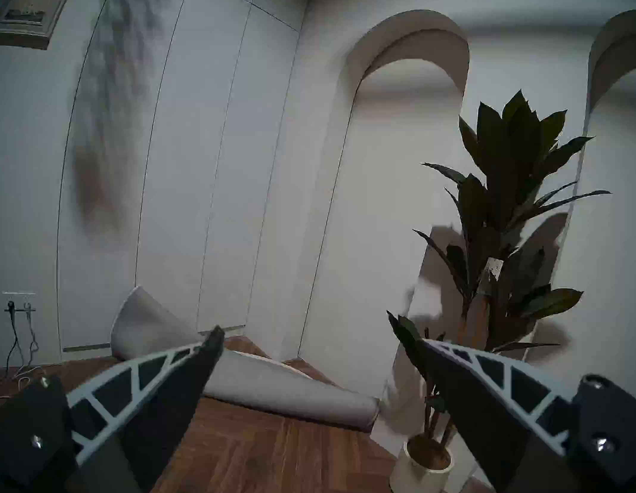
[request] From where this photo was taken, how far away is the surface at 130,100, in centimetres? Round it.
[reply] That's 134 centimetres.
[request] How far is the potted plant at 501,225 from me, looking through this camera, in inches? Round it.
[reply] Roughly 34 inches from the viewpoint.
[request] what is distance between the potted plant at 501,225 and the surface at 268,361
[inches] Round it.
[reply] Approximately 60 inches.
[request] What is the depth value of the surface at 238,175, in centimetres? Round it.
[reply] It's roughly 187 centimetres from the lens.
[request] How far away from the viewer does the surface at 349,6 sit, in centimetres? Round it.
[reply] Depth: 163 centimetres.
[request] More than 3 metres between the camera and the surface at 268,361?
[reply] no
